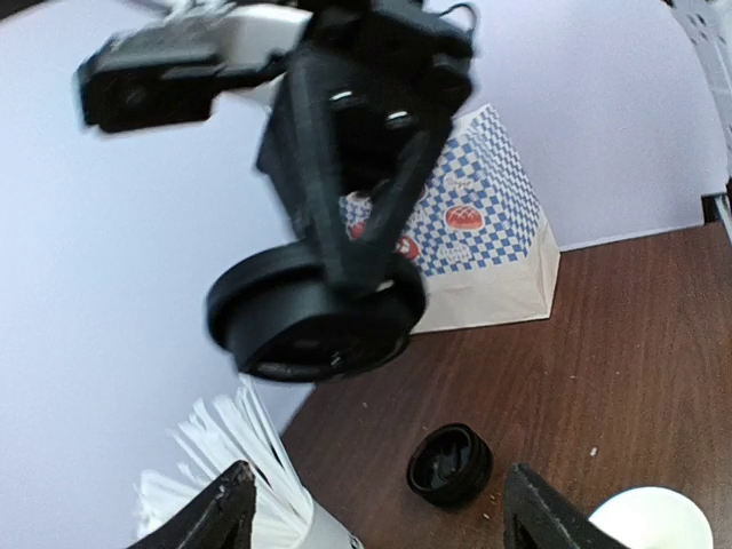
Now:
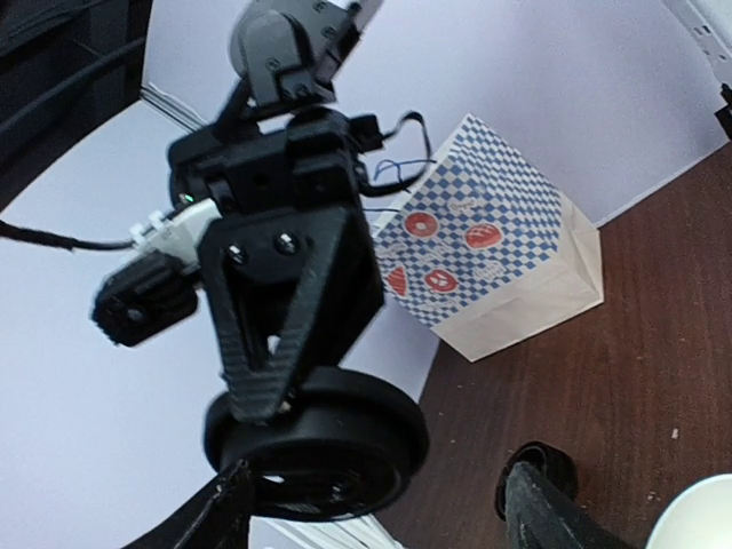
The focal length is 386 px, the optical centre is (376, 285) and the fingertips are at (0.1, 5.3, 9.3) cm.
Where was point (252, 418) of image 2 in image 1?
[358, 286]
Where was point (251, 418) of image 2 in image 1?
[356, 285]
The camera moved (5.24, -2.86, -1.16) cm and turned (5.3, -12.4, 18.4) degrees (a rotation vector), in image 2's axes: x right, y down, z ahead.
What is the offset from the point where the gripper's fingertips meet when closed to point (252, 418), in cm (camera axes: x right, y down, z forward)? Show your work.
Match in image 1: (358, 286)
Lens distortion: large, but it has little effect on this depth
Corrected for the turn = (358, 286) rotated by (-5.3, 12.4, -18.4) degrees = (448, 314)
Shift in x = 448 - 252 = 196 px
Pixels from centre = 448 - 376 = 72 px
Depth = (focal length * move right - pixels from centre * move ahead) / shift = (386 * 5.24 - 72 * (-1.16)) / 196 = (2022.64 - (-83.52)) / 196 = 2106.16 / 196 = 10.7 cm
Right of the camera ~ -3.7 cm
Down from the camera ~ 4.0 cm
Offset = (right, down, depth) - fingertips = (-3.7, 4.0, 10.7) - (0.1, 5.3, 9.3) = (-3.8, -1.3, 1.4) cm
If I closed now, would that point be between the fingertips? no
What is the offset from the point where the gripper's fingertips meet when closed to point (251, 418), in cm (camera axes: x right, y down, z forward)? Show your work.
Match in image 1: (356, 285)
Lens distortion: large, but it has little effect on this depth
Corrected for the turn = (356, 285) rotated by (-5.3, 12.4, -18.4) degrees = (446, 313)
Shift in x = 446 - 251 = 195 px
Pixels from centre = 446 - 376 = 70 px
Depth = (focal length * move right - pixels from centre * move ahead) / shift = (386 * 5.24 - 70 * (-1.16)) / 195 = (2022.64 - (-81.2)) / 195 = 2103.84 / 195 = 10.8 cm
Right of the camera ~ -3.8 cm
Down from the camera ~ 4.0 cm
Offset = (right, down, depth) - fingertips = (-3.8, 4.0, 10.8) - (0.1, 5.3, 9.3) = (-3.9, -1.3, 1.5) cm
If I closed now, would that point be between the fingertips? no
